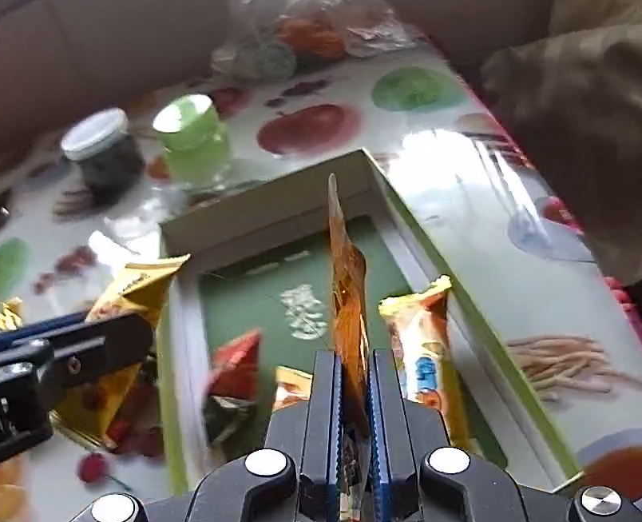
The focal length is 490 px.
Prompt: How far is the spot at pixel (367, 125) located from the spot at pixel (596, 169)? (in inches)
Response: Somewhere around 12.3 in.

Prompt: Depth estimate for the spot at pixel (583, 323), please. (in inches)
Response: 8.7 in, roughly.

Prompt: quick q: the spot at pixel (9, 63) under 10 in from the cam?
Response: no

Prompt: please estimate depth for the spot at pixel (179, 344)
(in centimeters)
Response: Roughly 27.2 cm.

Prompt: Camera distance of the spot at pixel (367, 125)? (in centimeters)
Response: Close to 40.7 cm.

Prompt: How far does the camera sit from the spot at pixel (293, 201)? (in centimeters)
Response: Its depth is about 32.8 cm.

